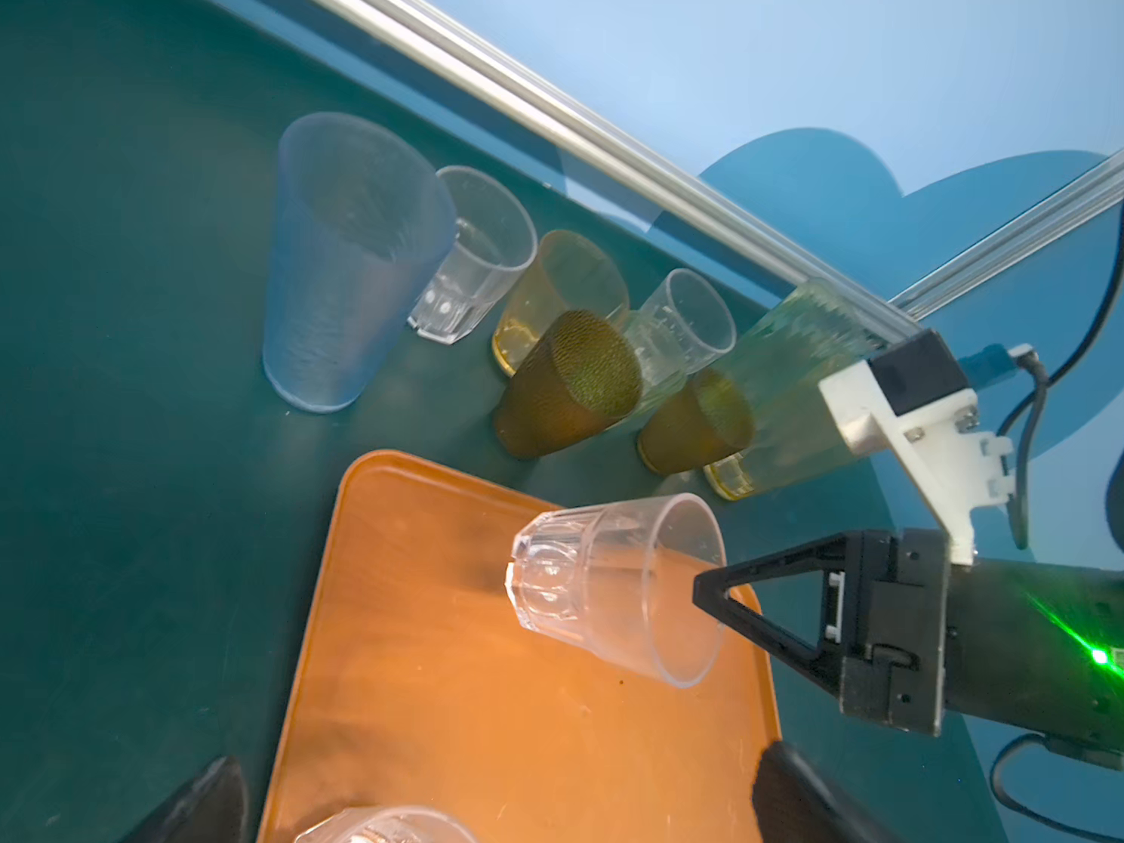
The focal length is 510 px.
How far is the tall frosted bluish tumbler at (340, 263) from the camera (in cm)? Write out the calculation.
True span ≈ 7.8 cm
Edge pixels: (269, 257), (434, 271)
Span in the image = √((434 - 269)² + (271 - 257)²) = 166 px
Depth = focal length · true span / span in the image = 510 · 7.8 / 166 = 24.0 cm
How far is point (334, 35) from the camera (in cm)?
44.8
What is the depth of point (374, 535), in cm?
31.0
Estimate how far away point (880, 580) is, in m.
0.19
